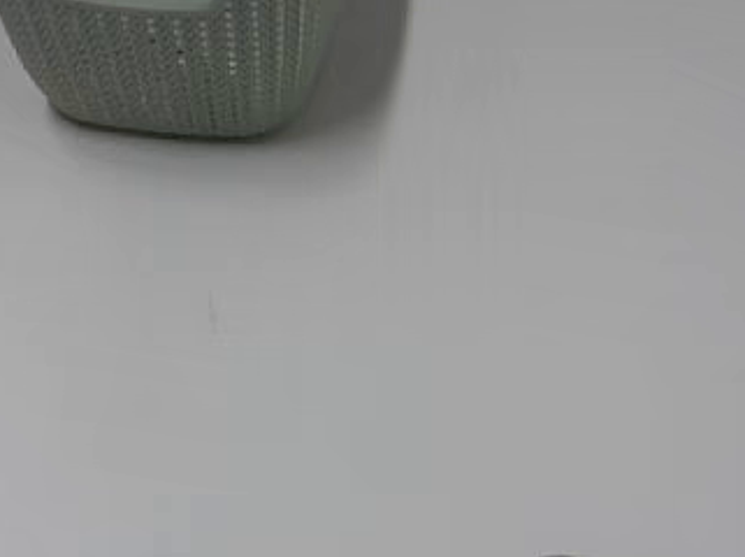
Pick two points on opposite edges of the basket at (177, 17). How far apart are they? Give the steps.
True span ≈ 13.6 cm
Edges: (1, 18), (333, 18)
Span in the image = 333 − 1 = 332 px
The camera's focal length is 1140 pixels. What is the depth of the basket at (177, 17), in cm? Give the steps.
Distance from the camera = focal length × true span / span in the image = 1140 × 13.6 / 332 = 46.7 cm
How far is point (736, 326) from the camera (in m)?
0.45
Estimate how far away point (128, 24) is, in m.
0.46
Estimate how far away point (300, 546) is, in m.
0.39
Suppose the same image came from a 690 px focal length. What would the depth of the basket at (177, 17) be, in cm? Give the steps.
Distance from the camera = focal length × true span / span in the image = 690 × 13.6 / 332 = 28.3 cm
